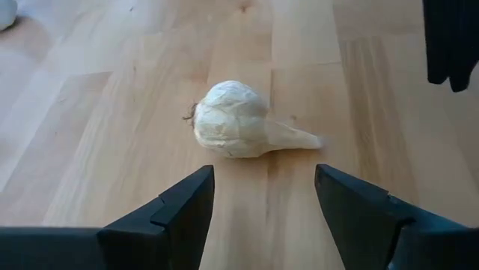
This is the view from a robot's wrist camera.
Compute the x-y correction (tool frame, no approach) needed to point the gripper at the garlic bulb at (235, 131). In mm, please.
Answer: Left: 13 millimetres and up: 18 millimetres.
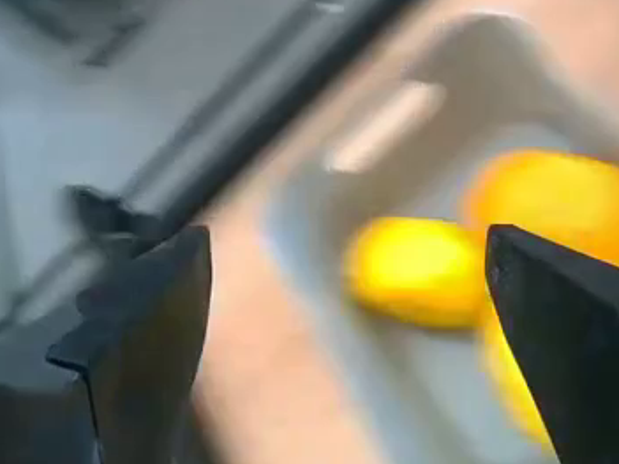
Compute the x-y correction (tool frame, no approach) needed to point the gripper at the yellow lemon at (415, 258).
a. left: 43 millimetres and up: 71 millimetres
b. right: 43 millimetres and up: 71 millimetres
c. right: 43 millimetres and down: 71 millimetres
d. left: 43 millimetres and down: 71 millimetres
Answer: c.
